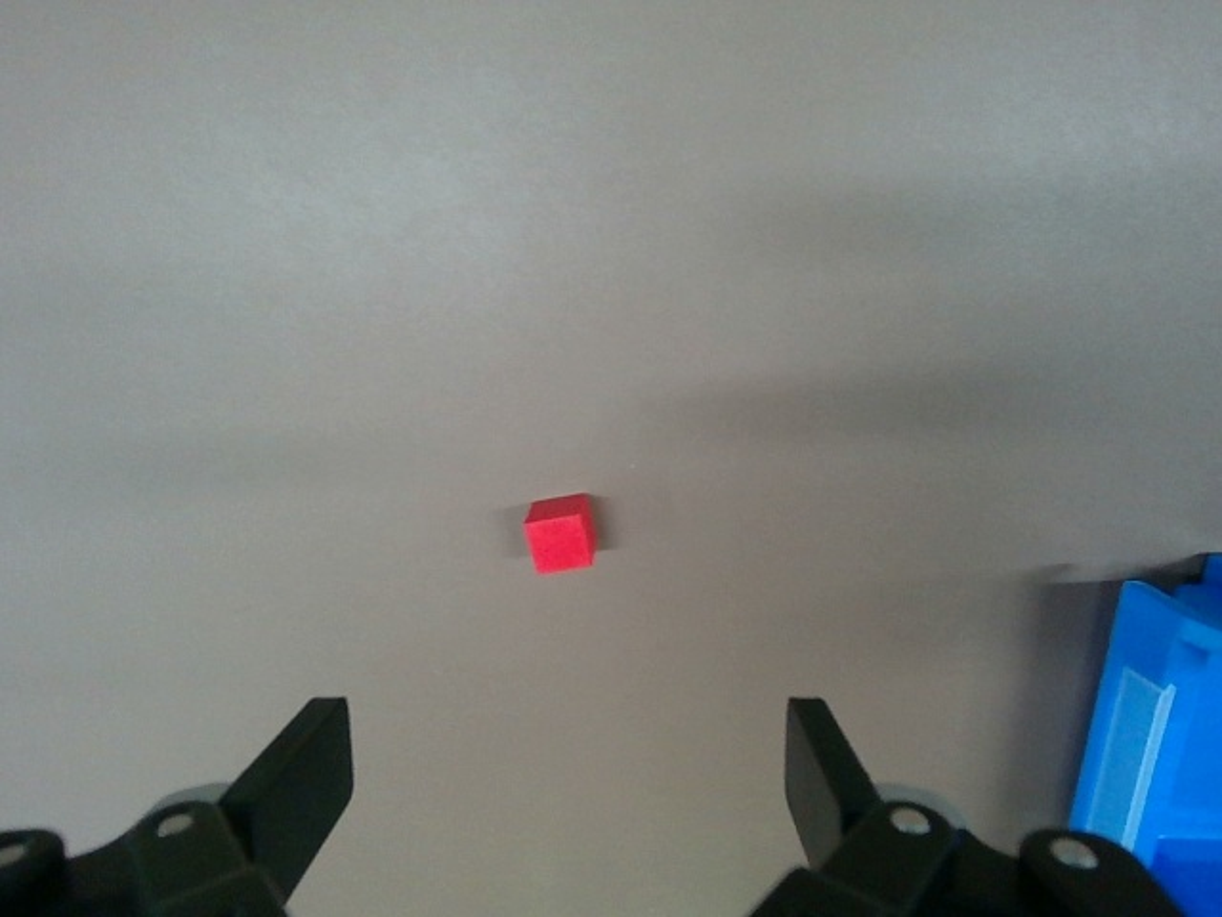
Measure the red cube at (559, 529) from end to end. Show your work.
Real span: about 4.3 cm
Opposite edges: (555, 499), (566, 569)
Apparent span = sqrt((566 - 555)^2 + (569 - 499)^2) = 71 px
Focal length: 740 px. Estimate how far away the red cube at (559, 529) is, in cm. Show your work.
Distance = focal length * real span / apparent span = 740 * 4.3 / 71 = 44.8 cm
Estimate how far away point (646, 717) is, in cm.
51.4
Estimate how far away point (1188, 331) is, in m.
0.41
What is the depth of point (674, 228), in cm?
40.9
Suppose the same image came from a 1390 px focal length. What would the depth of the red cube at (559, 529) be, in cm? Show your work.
Distance = focal length * real span / apparent span = 1390 * 4.3 / 71 = 84.2 cm
